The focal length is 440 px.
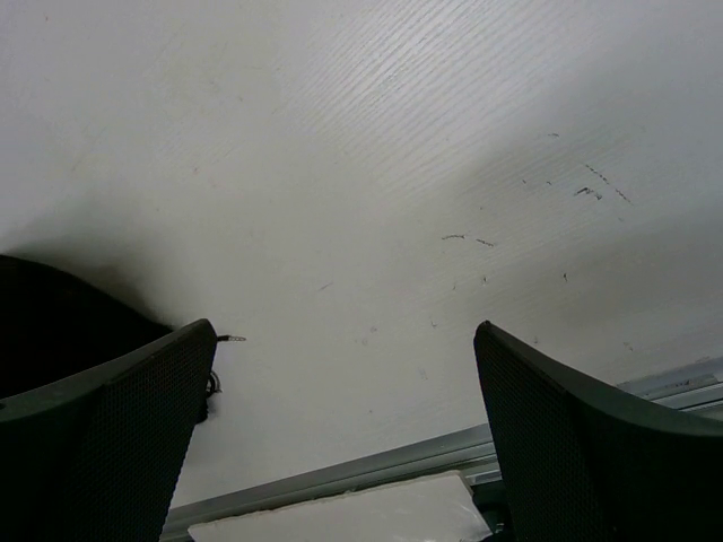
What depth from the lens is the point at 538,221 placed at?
0.280m

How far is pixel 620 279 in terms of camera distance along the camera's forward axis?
0.273 m

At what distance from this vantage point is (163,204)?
0.402 meters

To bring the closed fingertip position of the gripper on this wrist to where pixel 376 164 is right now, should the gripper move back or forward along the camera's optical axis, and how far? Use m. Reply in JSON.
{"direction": "forward", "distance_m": 0.159}

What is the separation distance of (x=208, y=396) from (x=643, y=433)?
46.9 centimetres

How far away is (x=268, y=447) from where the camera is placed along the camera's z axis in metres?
0.462

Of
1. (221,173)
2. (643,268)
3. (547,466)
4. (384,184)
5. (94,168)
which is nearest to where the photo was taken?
(547,466)

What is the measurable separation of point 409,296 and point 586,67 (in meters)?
0.183

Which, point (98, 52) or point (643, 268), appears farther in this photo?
point (98, 52)

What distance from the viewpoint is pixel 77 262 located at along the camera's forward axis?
1.593ft

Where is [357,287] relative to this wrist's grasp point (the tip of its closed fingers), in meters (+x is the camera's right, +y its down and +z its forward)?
(0.003, -0.009, 0.200)

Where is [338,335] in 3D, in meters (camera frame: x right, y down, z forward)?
(-0.020, 0.049, 0.374)

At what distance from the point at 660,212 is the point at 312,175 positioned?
22.7cm

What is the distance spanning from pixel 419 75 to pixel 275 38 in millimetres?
109

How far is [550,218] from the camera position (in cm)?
27.6

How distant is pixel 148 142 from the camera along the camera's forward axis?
384 mm

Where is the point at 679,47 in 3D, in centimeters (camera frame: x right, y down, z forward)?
(16.2, -11.8, 22.4)

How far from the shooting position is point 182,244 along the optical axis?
16.13 inches

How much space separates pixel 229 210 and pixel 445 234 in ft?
0.606

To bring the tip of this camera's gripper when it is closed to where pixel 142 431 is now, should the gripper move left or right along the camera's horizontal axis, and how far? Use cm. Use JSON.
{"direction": "left", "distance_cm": 4.4}

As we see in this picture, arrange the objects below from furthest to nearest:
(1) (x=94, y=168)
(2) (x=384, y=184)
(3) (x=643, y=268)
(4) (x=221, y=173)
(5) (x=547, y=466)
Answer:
1. (1) (x=94, y=168)
2. (4) (x=221, y=173)
3. (2) (x=384, y=184)
4. (3) (x=643, y=268)
5. (5) (x=547, y=466)

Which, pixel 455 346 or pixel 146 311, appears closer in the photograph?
pixel 455 346

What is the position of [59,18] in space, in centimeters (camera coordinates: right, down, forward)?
(-26.0, -22.3, 37.7)

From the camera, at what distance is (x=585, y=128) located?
252 mm

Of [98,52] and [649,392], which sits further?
[98,52]

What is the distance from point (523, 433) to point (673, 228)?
21.4 cm

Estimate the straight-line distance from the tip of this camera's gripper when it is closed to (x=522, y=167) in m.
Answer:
0.183
